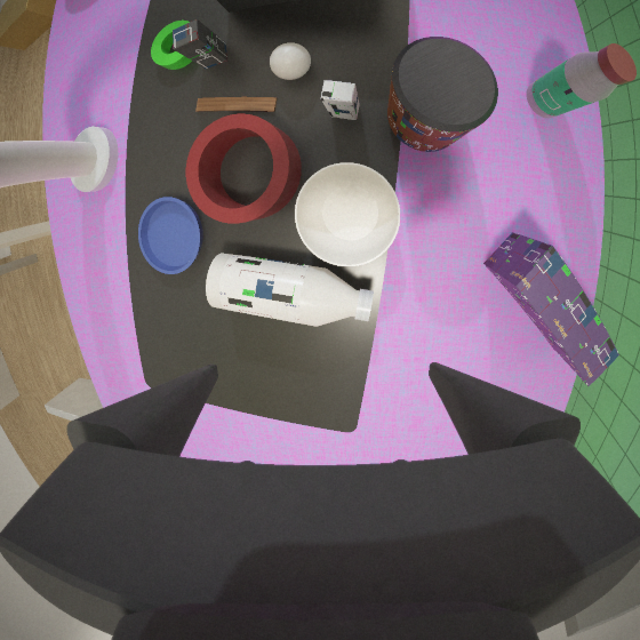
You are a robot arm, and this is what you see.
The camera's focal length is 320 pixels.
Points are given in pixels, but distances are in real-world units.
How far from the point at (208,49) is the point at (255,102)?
7.8 centimeters
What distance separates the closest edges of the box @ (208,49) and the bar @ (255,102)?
3.8 centimeters
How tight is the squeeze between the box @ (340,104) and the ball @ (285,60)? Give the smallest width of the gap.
3.8 centimeters
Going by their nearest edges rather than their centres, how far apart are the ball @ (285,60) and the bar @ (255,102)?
2.2 centimeters
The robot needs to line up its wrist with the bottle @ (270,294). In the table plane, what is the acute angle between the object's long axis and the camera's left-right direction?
7°
